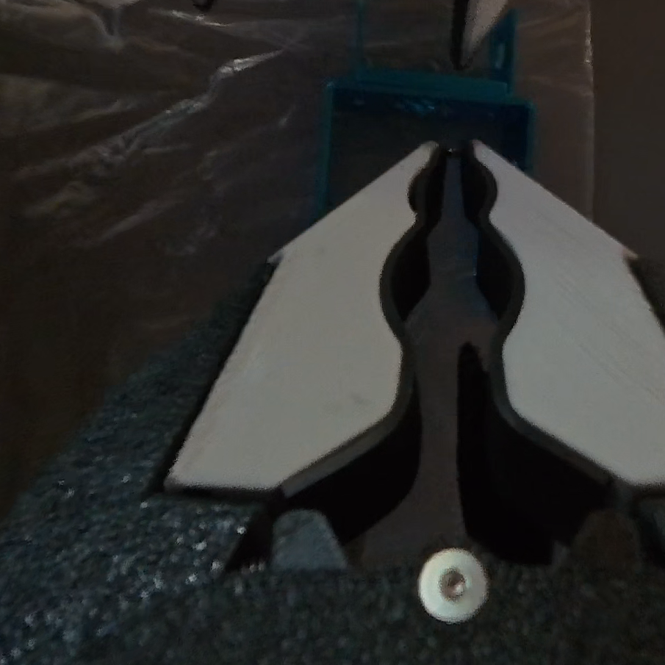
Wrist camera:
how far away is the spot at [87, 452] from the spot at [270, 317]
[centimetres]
Best guess: 2.6 centimetres.

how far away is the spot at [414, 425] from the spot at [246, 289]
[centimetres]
Best guess: 3.4 centimetres.

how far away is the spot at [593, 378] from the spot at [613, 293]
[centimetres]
Best guess: 1.7 centimetres.

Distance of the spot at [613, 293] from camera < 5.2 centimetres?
No

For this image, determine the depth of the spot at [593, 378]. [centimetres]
Looks like 7.3 centimetres.

